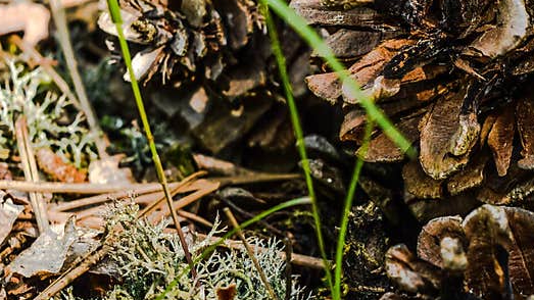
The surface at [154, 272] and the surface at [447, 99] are two inches apart.
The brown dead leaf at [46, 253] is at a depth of six inches.
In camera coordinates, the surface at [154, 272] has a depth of six inches.
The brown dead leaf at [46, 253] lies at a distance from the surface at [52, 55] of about two inches.
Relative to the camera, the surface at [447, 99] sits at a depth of six inches.
